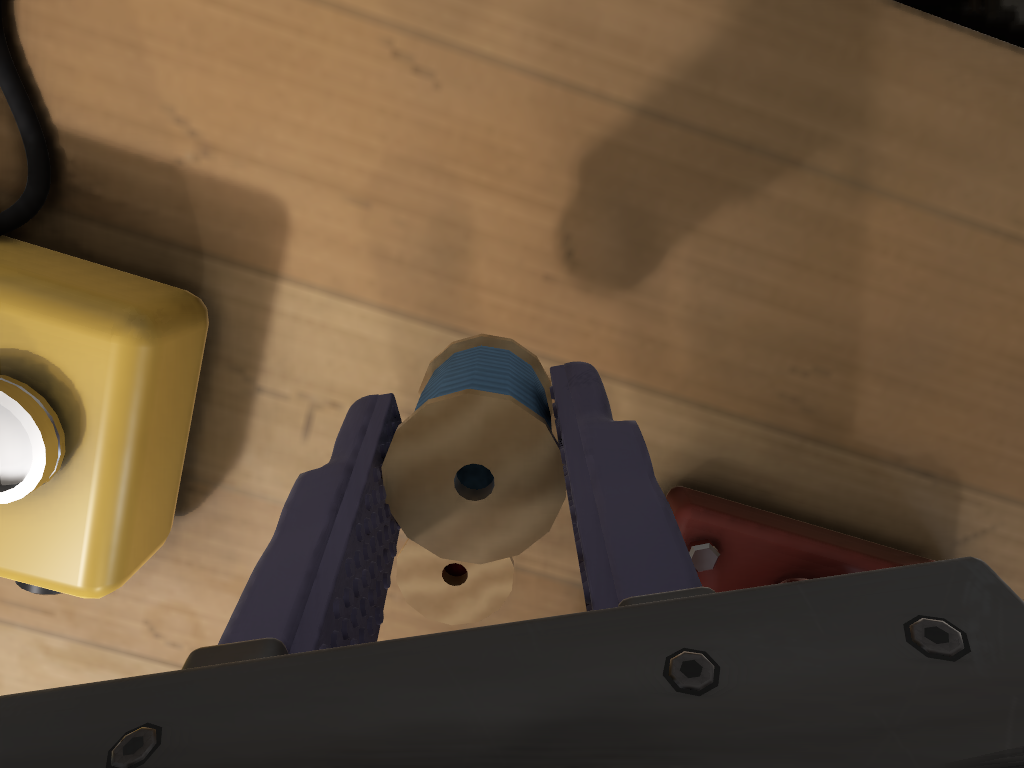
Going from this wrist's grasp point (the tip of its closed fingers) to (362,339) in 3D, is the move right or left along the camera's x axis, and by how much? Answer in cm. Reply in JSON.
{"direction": "left", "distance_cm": 4.5}

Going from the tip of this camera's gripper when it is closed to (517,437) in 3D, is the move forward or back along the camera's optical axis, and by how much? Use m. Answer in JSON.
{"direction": "back", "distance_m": 0.030}

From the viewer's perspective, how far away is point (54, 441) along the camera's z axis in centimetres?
18.0

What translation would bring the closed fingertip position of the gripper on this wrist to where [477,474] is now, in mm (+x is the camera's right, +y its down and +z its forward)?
(1, 11, -22)

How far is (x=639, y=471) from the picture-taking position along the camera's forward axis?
0.344 feet

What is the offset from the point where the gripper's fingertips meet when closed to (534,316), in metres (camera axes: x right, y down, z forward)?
(0.016, -0.031, 0.073)

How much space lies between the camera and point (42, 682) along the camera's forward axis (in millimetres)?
271

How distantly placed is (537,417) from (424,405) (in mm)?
21

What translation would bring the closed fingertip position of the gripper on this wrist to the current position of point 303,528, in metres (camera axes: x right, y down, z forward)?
(-0.026, 0.016, -0.046)

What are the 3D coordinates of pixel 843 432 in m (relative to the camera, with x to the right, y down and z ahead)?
(0.121, 0.018, 0.237)

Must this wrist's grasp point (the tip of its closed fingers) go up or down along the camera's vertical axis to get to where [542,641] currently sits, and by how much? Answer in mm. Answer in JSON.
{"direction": "down", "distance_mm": 17}

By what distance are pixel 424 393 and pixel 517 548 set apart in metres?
0.040

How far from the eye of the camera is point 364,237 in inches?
8.60

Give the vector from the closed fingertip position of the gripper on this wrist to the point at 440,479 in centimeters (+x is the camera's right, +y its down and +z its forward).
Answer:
(-0.6, 1.1, -2.7)

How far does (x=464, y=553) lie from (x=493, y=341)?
58mm

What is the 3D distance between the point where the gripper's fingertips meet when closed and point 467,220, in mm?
90

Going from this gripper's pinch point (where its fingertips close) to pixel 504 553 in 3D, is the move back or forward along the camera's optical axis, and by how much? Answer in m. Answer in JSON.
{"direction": "back", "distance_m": 0.023}

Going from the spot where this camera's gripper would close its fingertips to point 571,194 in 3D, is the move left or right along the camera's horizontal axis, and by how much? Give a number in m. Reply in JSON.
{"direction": "right", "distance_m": 0.027}

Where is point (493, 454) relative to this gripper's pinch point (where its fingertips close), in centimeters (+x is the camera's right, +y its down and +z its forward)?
(0.4, 0.6, -2.9)

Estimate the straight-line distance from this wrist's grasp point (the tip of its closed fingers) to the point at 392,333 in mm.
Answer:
87
